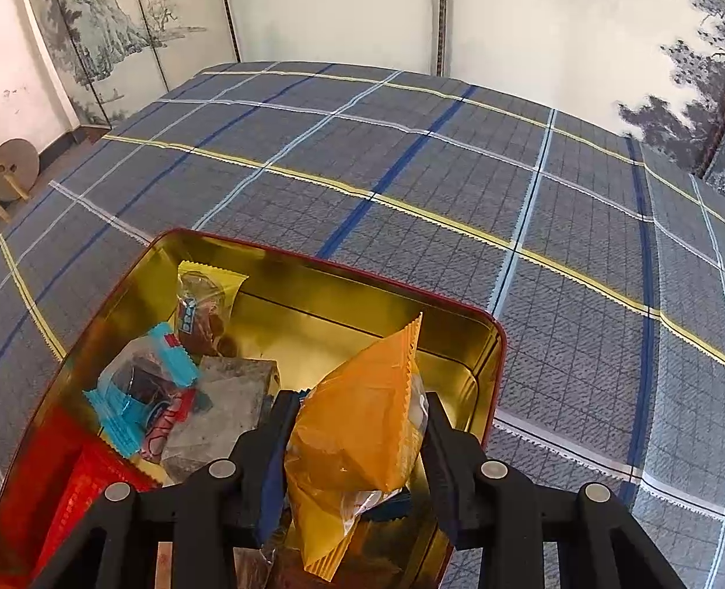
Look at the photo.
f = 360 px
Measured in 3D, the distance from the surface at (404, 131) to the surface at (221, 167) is 17cm.
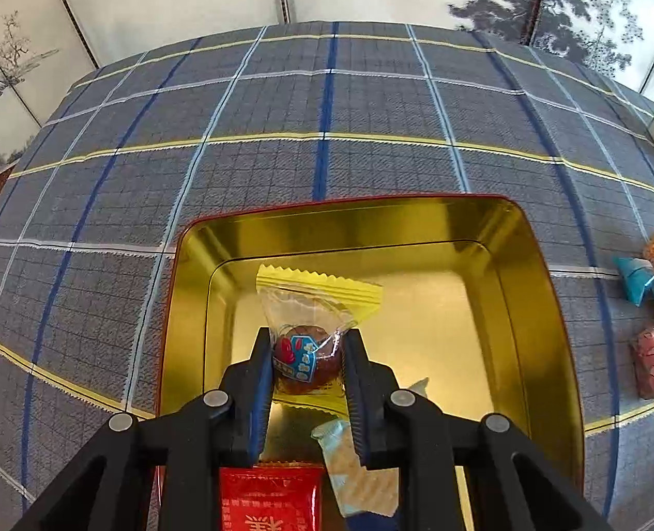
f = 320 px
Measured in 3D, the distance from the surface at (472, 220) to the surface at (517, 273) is 4cm.
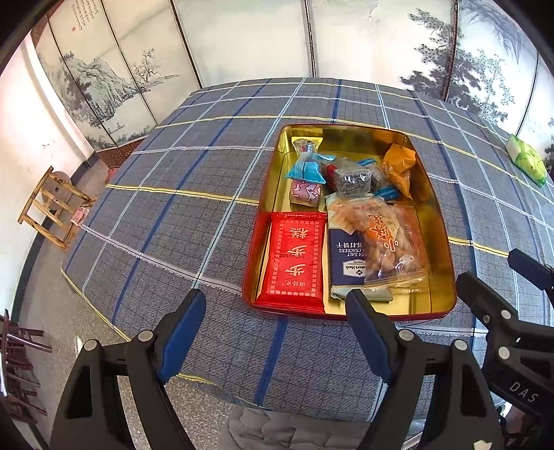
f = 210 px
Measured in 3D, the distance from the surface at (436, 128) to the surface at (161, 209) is 54cm.
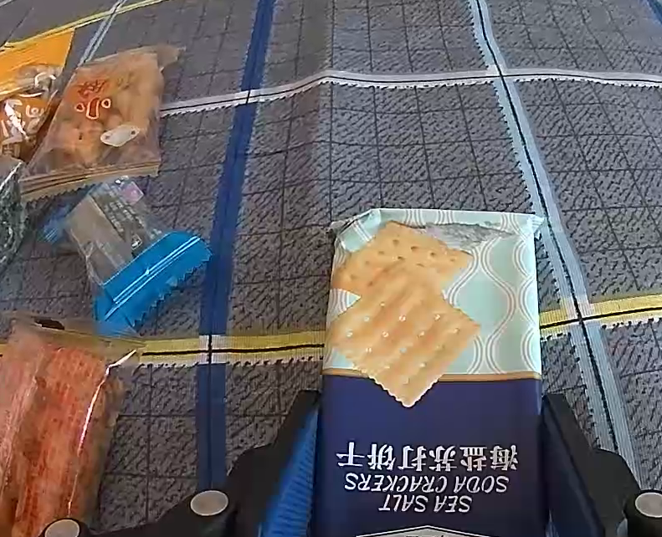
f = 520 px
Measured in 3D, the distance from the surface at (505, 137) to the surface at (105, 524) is 18cm.
